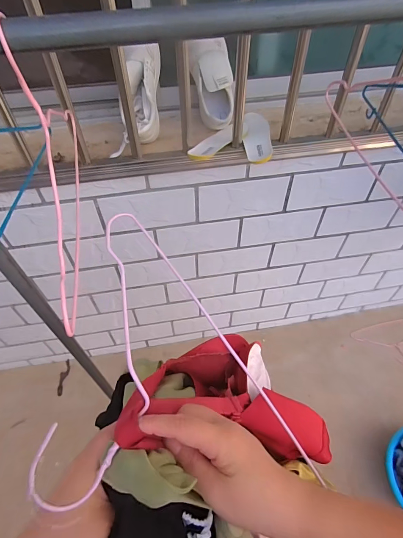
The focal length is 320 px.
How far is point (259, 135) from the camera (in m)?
0.778
